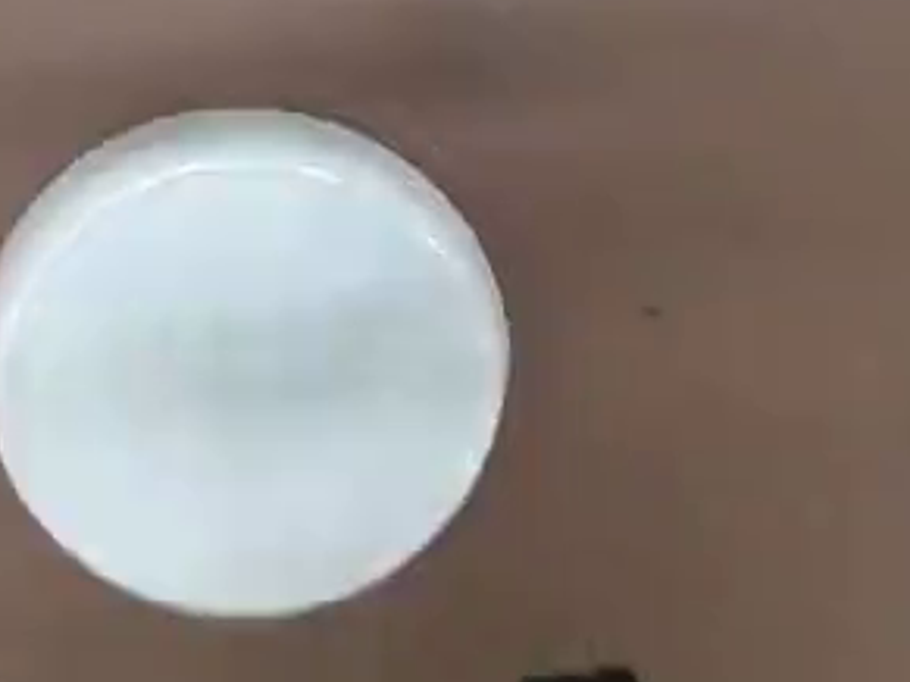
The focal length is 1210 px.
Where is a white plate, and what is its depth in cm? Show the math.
Pixel: (248, 333)
Edges: (242, 111), (242, 614)
Size in the image = 614 - 111 = 503 px
True size: about 17.2 cm
Distance from the camera = focal length * true size / size in the image = 1210 * 17.2 / 503 = 41.4 cm
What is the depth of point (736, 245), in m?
0.419
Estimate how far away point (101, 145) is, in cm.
40.0
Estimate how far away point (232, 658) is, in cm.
46.5
